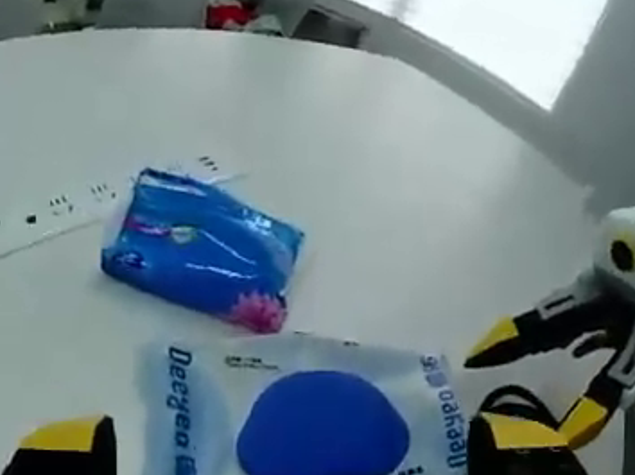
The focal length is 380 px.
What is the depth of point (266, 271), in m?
0.250
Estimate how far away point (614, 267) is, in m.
0.194
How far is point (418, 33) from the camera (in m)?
2.008
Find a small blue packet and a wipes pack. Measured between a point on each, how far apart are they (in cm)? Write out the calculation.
Small blue packet: pixel (191, 246), depth ≈ 25.1 cm
Wipes pack: pixel (298, 440), depth ≈ 19.6 cm
Difference across the image ≈ 13.2 cm
Depth difference = 25.1 − 19.6 = 5.5 cm
Distance = √(difference across the image² + depth difference²) = √(13.2² + 5.5²) = 14.3 cm
